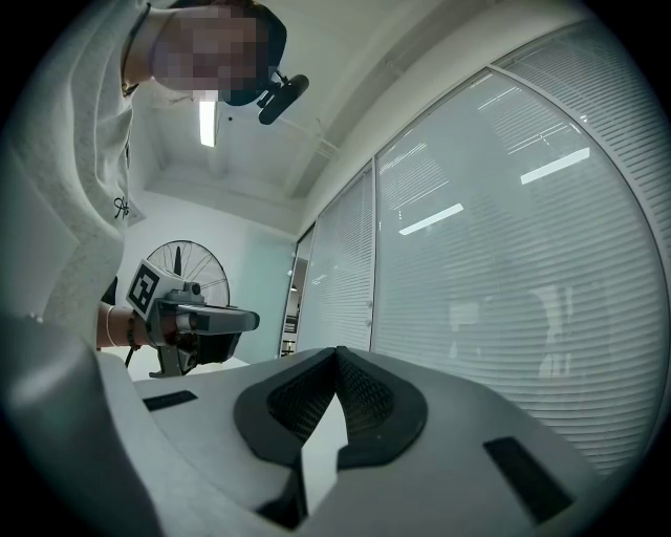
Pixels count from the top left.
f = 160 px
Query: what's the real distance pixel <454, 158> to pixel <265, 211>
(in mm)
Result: approx 2843mm
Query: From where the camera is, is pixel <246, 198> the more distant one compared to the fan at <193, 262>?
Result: Yes
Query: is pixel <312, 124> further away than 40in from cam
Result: Yes
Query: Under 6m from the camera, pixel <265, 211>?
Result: Yes
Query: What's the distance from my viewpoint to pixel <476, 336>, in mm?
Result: About 375mm from the camera.
